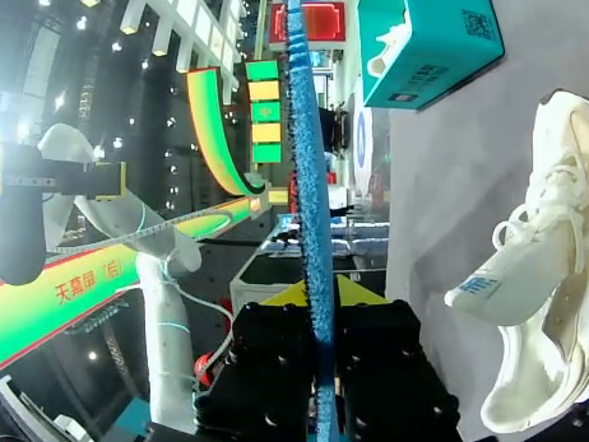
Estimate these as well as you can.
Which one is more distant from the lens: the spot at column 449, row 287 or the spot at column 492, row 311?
The spot at column 449, row 287, it's more distant.

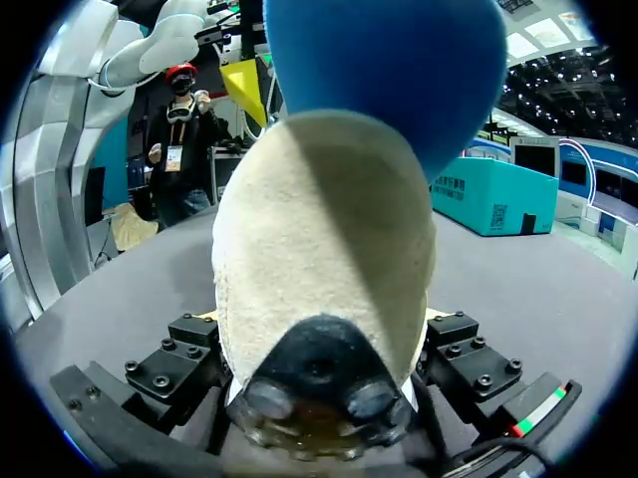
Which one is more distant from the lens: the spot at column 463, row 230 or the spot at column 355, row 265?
The spot at column 463, row 230, it's more distant.

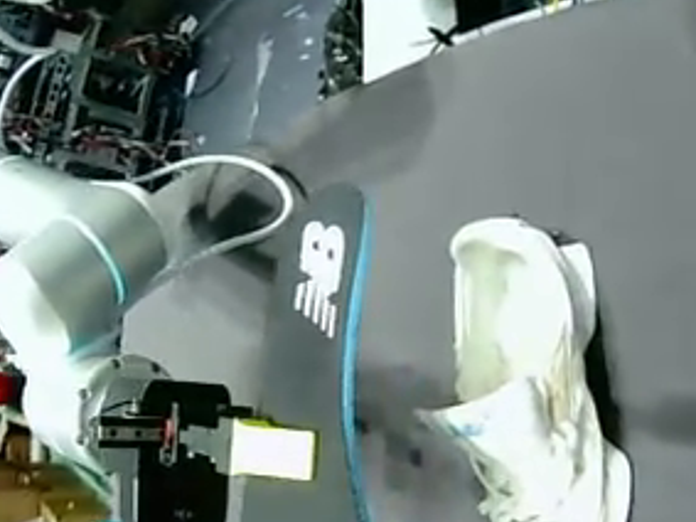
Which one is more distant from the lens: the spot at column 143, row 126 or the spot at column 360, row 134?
The spot at column 143, row 126, it's more distant.

